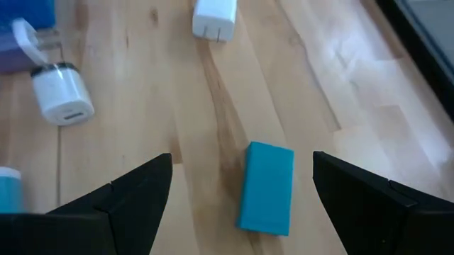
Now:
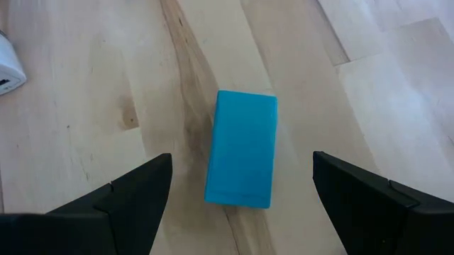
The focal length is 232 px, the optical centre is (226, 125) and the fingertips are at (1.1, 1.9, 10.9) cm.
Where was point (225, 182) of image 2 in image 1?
[257, 213]
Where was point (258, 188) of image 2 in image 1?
[282, 219]
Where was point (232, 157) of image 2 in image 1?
[261, 194]
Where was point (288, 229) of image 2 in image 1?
out of view
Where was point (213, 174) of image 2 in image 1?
[248, 206]
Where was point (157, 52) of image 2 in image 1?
[199, 106]
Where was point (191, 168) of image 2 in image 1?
[223, 201]
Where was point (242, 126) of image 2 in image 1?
[269, 170]
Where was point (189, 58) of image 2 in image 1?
[224, 114]
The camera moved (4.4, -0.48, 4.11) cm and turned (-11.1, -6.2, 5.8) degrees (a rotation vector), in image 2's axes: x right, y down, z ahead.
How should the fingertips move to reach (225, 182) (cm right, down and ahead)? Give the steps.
Same point in image 1: (257, 213)
Lens distortion: small
Without the rotation = (257, 213) rotated by (11.1, 6.2, -5.8) degrees = (287, 161)
Parallax in x = 287 - 225 = 62 px
Pixels from centre = 287 - 226 = 61 px
Depth = (focal length · move right - pixels from centre · move ahead) / parallax = (232 · 4.4 - 61 · 4.11) / 62 = (1020.8 - 250.71) / 62 = 770.09 / 62 = 12.4 cm
Right of the camera = (x - centre x) · depth / focal length = (225 - 226) · 12.4 / 232 = -0.1 cm
Down from the camera = (y - centre y) · depth / focal length = (182 - 125) · 12.4 / 232 = 3.0 cm
Offset = (right, down, depth) - fingertips = (-0.1, 3.0, 12.4) - (1.1, 1.9, 10.9) = (-1.2, 1.1, 1.5) cm
If I closed now, would that point be between the fingertips? maybe
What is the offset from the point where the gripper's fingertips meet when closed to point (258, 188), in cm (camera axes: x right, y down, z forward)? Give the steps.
Same point in image 1: (282, 219)
Lens distortion: small
Without the rotation = (282, 219) rotated by (11.1, 6.2, -5.8) degrees = (312, 165)
Parallax in x = 312 - 258 = 54 px
Pixels from centre = 312 - 226 = 86 px
Depth = (focal length · move right - pixels from centre · move ahead) / parallax = (232 · 4.4 - 86 · 4.11) / 54 = (1020.8 - 353.46) / 54 = 667.34 / 54 = 12.4 cm
Right of the camera = (x - centre x) · depth / focal length = (258 - 226) · 12.4 / 232 = 1.7 cm
Down from the camera = (y - centre y) · depth / focal length = (188 - 125) · 12.4 / 232 = 3.4 cm
Offset = (right, down, depth) - fingertips = (1.7, 3.4, 12.4) - (1.1, 1.9, 10.9) = (0.6, 1.5, 1.5) cm
If I closed now, would that point be between the fingertips? no
